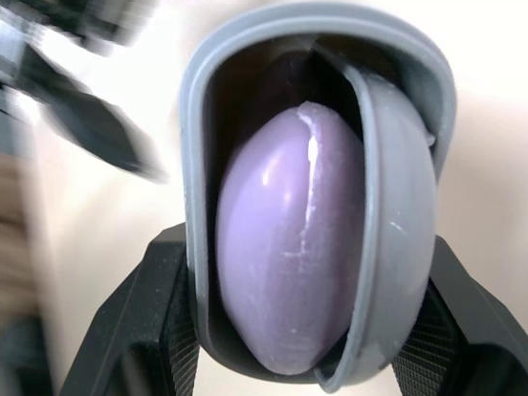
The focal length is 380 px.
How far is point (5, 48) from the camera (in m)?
0.145
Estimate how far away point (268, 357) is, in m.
0.062
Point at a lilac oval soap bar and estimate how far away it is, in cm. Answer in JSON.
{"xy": [289, 222], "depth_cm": 5.3}
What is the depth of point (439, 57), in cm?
5.7
